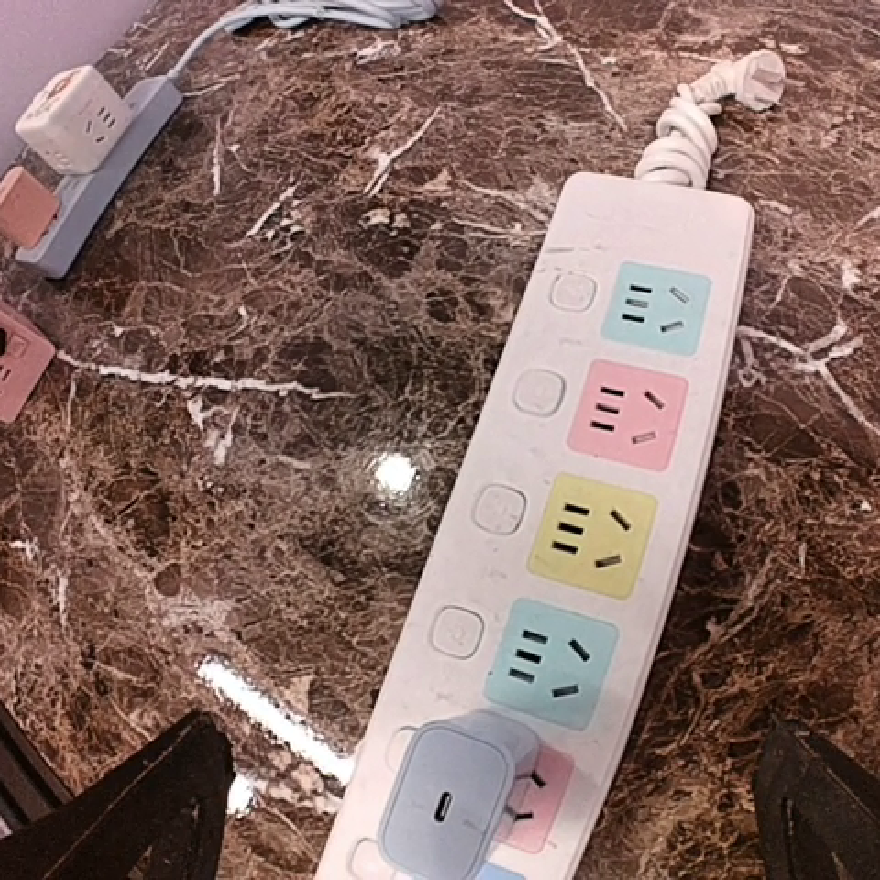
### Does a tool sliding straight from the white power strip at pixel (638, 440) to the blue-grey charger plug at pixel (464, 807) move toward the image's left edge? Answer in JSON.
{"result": "yes"}

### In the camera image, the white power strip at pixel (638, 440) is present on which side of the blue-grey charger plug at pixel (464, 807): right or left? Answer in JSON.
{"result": "right"}

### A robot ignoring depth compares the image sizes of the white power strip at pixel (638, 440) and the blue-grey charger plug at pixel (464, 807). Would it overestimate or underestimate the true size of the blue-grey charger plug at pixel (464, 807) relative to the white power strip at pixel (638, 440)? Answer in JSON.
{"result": "overestimate"}

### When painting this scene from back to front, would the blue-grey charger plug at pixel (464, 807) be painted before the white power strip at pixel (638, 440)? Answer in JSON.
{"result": "no"}

